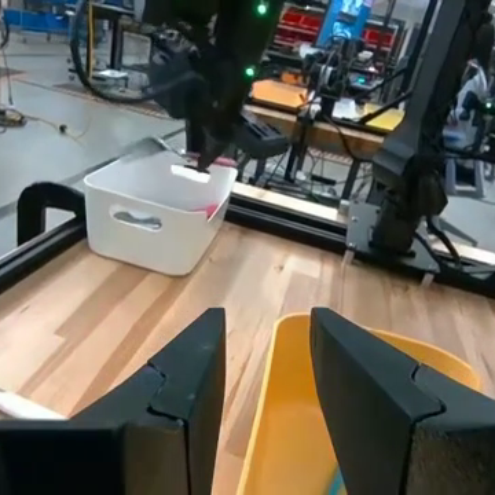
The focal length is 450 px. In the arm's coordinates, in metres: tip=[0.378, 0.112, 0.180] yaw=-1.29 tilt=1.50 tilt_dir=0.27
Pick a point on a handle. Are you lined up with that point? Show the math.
Handle: pixel (11, 403)
Going straight down, the gripper lands: below the picture
Gap right in the picture ≈ -0.129 m
Gap up in the picture ≈ 0.138 m
Picture right, in the arm's axes = (cos(yaw), sin(yaw)) = (cos(-1.29), sin(-1.29)) = (0.277, -0.961)
Picture up, in the arm's axes = (-sin(yaw), cos(yaw)) = (0.961, 0.277)
Move = gap right × picture right + gap up × picture up = -0.129 × (0.277, -0.961) + 0.138 × (0.961, 0.277) = (0.097, 0.162) m
Target = tip + move = (0.378, 0.112) + (0.097, 0.162) = (0.475, 0.274) m
Distance to move = √(0.097² + 0.162²) = 0.189 m
Lined up (within 0.02 m)? 0.189 ≥ 0.02, so no
